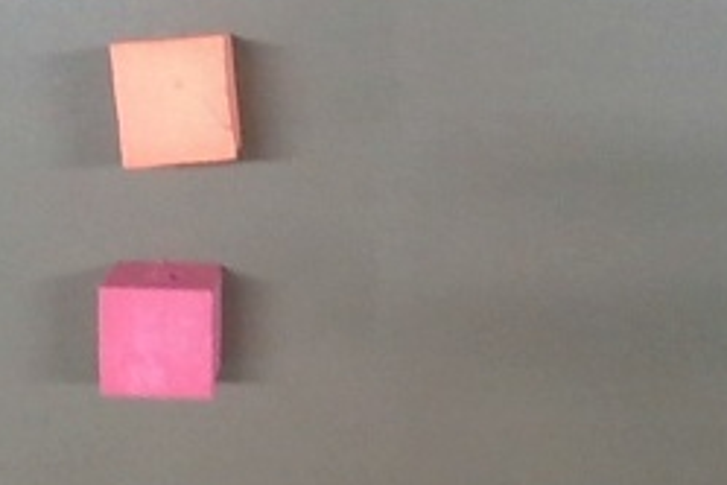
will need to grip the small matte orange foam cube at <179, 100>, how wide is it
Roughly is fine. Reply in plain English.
The width of the small matte orange foam cube at <179, 100> is 6 centimetres.
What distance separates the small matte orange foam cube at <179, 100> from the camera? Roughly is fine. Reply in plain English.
The range from the camera to the small matte orange foam cube at <179, 100> is 57 centimetres.
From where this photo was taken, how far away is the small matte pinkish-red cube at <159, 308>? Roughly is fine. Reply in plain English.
The small matte pinkish-red cube at <159, 308> sits 59 centimetres from the camera.
